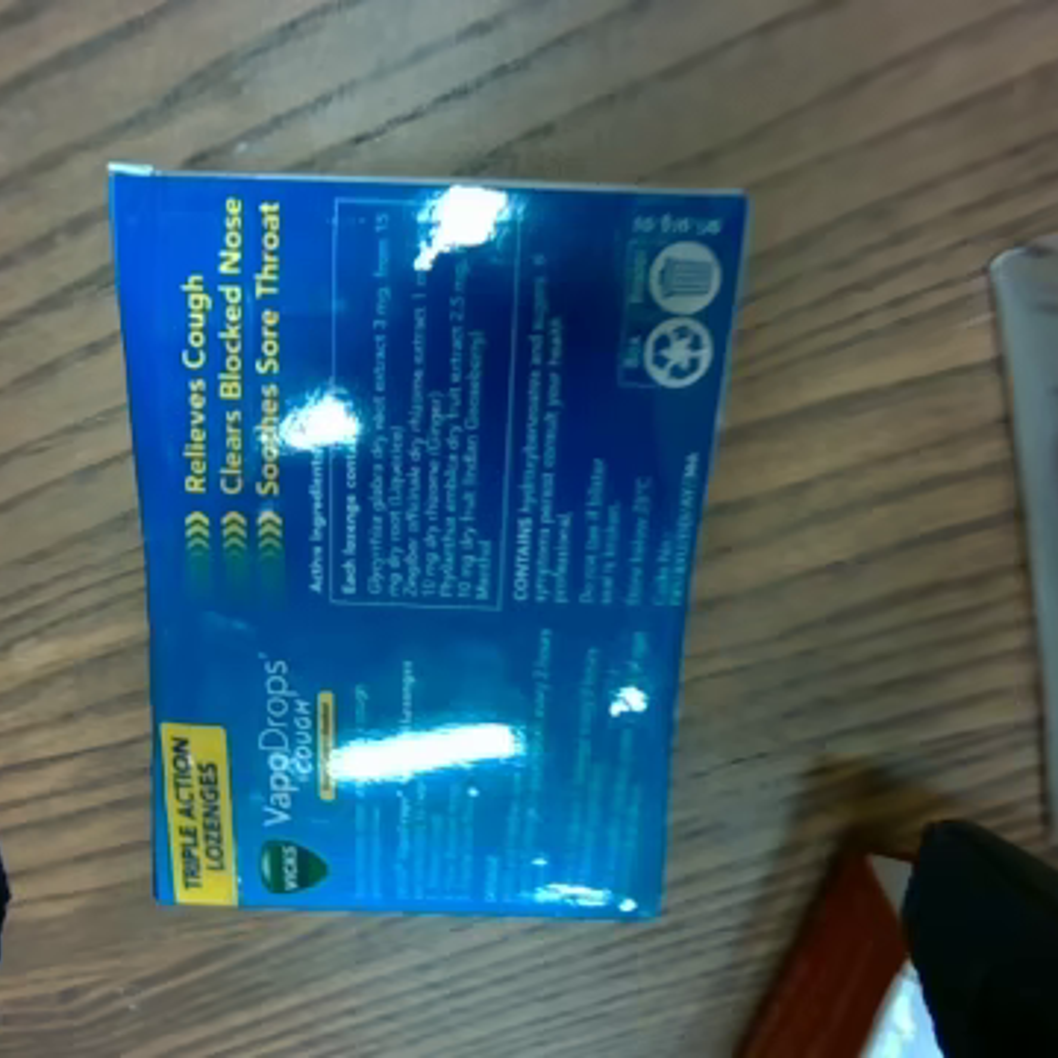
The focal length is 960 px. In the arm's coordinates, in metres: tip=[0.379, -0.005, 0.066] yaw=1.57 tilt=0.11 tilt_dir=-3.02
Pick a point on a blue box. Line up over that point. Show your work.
Blue box: at (427, 351)
Spot straight below the gripper: (446, 670)
Offset right in the image ~ -0.003 m
Offset up in the image ~ 0.045 m
Image right, in the arm's axes = (cos(yaw), sin(yaw)) = (cos(1.57), sin(1.57)) = (0.001, 1.000)
Image up, in the arm's axes = (-sin(yaw), cos(yaw)) = (-1.000, 0.001)
Move = offset right * image right + offset up * image up = -0.003 * (0.001, 1.000) + 0.045 * (-1.000, 0.001) = (-0.045, -0.003) m
Target = tip + move = (0.379, -0.005) + (-0.045, -0.003) = (0.334, -0.008) m
Distance to move = sqrt((-0.045)**2 + (-0.003)**2) = 0.045 m
Lined up already (within 0.02 m)? 0.045 >= 0.02, so no
